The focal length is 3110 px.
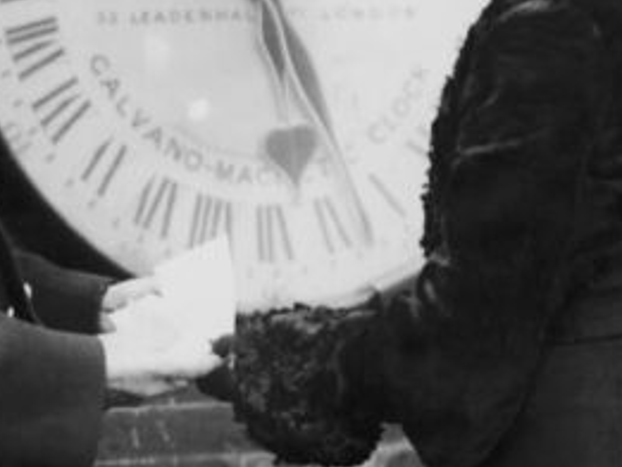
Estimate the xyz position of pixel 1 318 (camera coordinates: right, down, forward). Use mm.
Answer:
(-378, 103, 3794)

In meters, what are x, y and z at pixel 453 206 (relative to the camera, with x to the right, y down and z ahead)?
(0.17, -0.03, 3.71)

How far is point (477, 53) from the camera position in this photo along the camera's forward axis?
3.76 meters

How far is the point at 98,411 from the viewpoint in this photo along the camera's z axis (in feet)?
12.7

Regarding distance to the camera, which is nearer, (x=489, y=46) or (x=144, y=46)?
(x=489, y=46)

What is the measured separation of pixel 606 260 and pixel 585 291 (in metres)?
0.05

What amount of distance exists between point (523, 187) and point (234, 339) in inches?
20.7

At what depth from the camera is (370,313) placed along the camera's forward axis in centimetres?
385

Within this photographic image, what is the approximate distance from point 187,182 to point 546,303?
203 centimetres

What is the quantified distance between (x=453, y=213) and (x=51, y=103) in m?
1.98

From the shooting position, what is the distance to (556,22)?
3.72 metres

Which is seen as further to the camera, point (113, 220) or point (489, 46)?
point (113, 220)

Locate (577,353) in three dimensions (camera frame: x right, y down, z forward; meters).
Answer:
(0.33, 0.15, 3.83)

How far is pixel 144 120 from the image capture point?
222 inches

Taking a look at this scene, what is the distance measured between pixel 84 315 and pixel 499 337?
829 mm

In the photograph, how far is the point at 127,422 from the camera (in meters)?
5.69

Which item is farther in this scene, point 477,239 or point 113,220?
point 113,220

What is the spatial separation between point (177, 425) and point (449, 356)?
2.03 metres

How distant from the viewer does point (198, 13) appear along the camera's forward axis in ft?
18.7

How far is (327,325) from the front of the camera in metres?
3.92

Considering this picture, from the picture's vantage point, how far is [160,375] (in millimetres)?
3962
